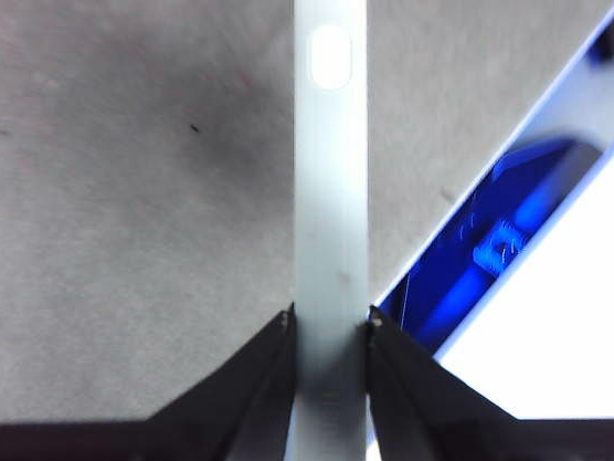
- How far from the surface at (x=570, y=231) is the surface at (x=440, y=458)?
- ~24.7 centimeters
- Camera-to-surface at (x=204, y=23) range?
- Roughly 31.2 centimeters.
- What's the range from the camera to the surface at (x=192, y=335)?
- Depth: 30.8 centimeters.
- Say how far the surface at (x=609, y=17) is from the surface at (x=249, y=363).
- 30.7 centimeters
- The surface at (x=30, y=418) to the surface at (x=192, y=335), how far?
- I get 11.3 centimeters.
